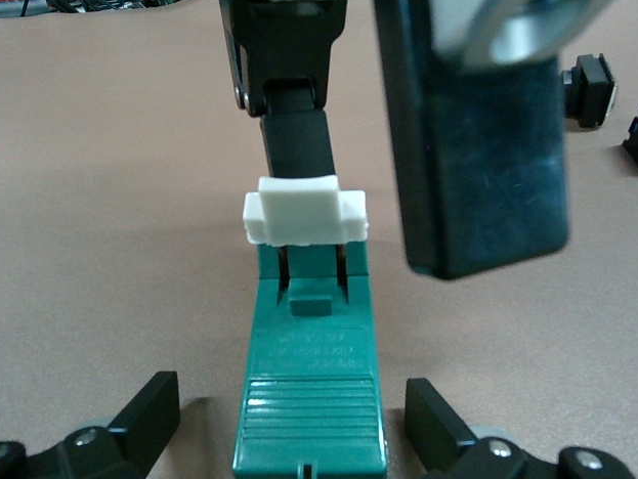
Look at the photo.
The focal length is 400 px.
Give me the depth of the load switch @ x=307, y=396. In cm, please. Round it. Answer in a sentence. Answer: The camera is 12 cm from the load switch @ x=307, y=396.
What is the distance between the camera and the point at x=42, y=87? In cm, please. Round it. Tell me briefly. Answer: 39 cm from the camera.
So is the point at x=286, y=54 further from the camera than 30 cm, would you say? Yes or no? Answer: no
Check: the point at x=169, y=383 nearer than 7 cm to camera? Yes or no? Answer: no
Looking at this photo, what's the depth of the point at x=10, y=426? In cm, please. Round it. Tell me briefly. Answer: About 15 cm.
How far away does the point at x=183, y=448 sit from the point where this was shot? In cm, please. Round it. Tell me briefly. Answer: Somewhere near 14 cm.
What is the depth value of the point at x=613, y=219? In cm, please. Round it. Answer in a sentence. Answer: It's roughly 21 cm from the lens.
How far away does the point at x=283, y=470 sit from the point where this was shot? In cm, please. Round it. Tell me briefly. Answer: Close to 10 cm.
